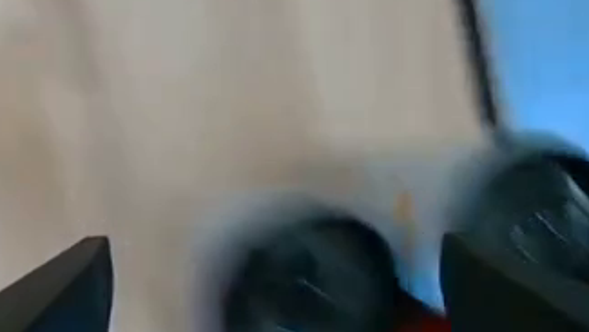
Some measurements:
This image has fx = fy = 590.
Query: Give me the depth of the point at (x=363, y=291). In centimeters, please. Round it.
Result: I'd estimate 30 cm.
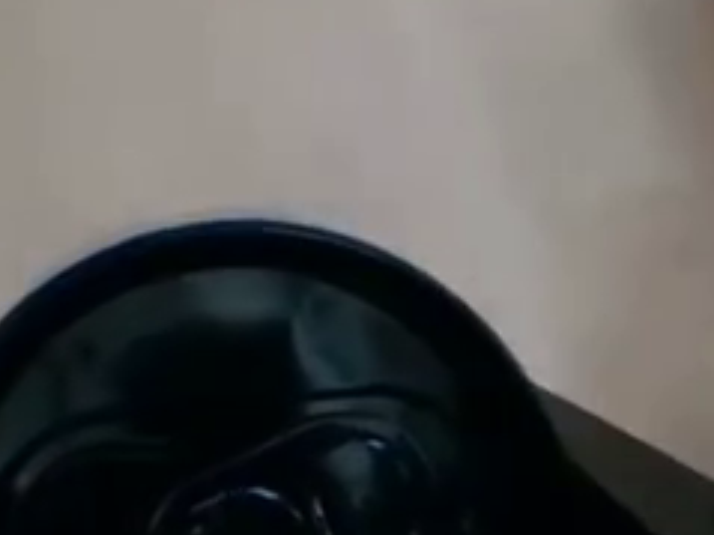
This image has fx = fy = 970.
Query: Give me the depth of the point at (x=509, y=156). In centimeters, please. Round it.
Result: I'd estimate 29 cm.
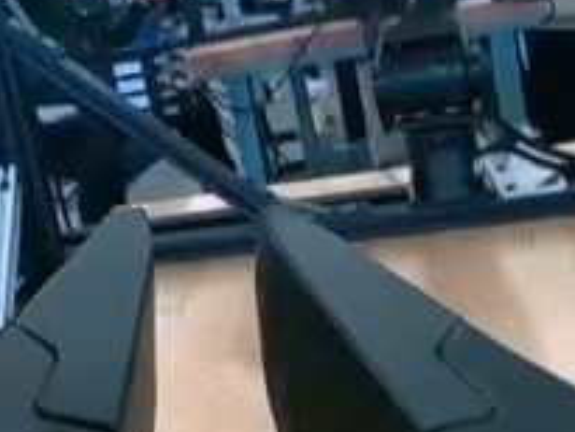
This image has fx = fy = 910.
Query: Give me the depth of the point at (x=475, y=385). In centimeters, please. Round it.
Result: I'd estimate 7 cm.
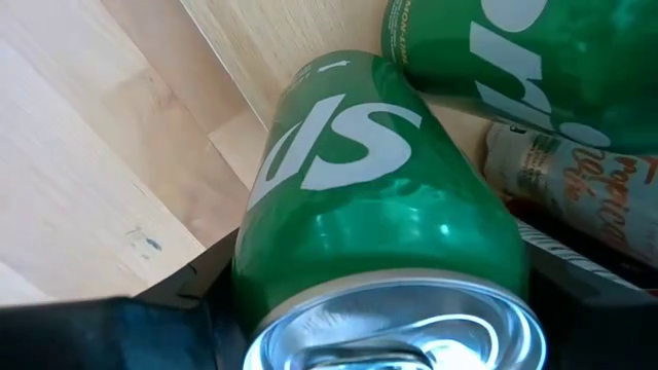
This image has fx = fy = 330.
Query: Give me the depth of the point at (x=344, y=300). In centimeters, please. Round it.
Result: I'd estimate 6 cm.
